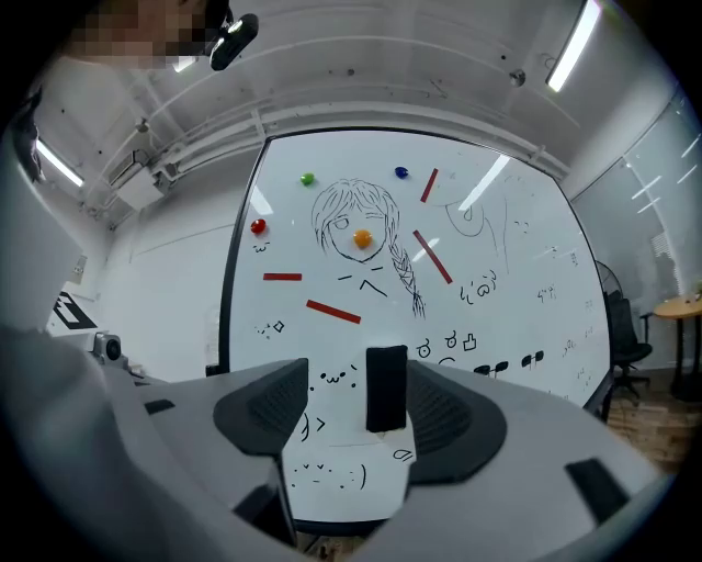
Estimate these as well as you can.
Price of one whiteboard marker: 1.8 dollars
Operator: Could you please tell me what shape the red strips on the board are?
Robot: The red strips are long, thin rectangles.
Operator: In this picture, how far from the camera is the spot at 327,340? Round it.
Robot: Approx. 22 centimetres.
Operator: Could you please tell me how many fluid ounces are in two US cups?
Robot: 16 fluid ounces
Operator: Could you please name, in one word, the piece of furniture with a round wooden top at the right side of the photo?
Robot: Table
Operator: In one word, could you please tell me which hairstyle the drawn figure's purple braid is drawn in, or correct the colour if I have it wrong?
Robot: Black
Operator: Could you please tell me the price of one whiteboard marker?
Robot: One whiteboard marker costs 1.8 dollars.
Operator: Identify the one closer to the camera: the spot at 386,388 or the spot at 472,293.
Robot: The spot at 386,388.
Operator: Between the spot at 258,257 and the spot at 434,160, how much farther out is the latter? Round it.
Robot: Approx. 8 centimetres.
